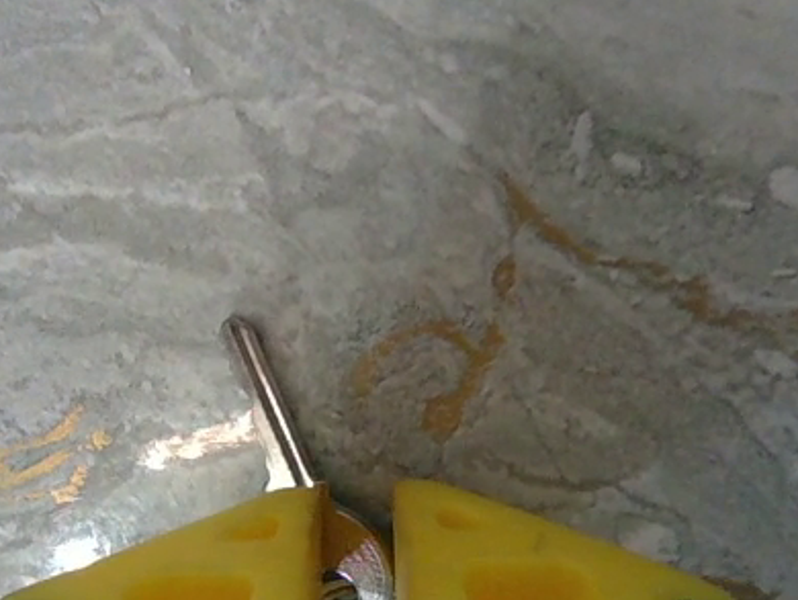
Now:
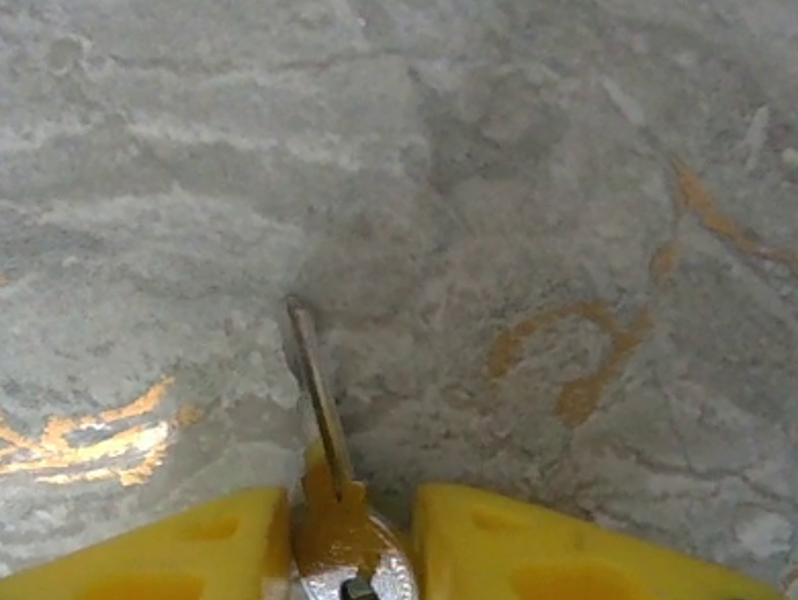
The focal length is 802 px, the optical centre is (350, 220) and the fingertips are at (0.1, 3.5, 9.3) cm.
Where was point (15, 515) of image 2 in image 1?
out of view
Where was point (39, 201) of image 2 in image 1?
out of view
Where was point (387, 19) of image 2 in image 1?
[210, 66]
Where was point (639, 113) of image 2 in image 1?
[459, 132]
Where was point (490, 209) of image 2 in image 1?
[330, 237]
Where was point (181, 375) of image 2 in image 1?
[88, 404]
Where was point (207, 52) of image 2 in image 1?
[63, 113]
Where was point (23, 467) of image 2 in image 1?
out of view
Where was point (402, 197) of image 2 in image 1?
[249, 232]
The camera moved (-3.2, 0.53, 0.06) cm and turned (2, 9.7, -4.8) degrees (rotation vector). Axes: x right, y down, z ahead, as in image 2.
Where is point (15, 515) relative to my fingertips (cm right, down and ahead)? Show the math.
Match in image 1: out of view, so can't triangulate
Estimated depth ≈ 9.7 cm
Right of the camera = (x - centre x) × depth / focal length = (15 - 350) × 9.7 / 802 = -4.1 cm
Down from the camera = (y - centre y) × depth / focal length = (515 - 220) × 9.7 / 802 = 3.6 cm
From the fingertips = (right, down, depth) - fingertips = (-4.1, 3.6, 9.7) - (0.1, 3.5, 9.3) = (-4.2, 0.1, 0.4) cm
Between the fingers? maybe
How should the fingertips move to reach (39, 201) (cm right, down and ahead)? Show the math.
Match in image 1: out of view, so can't triangulate
Estimated depth ≈ 9.0 cm
Right of the camera = (x - centre x) × depth / focal length = (39 - 350) × 9.0 / 802 = -3.5 cm
Down from the camera = (y - centre y) × depth / focal length = (201 - 220) × 9.0 / 802 = -0.2 cm
From the fingertips = (right, down, depth) - fingertips = (-3.5, -0.2, 9.0) - (0.1, 3.5, 9.3) = (-3.6, -3.7, -0.3) cm
Between the fingers? no
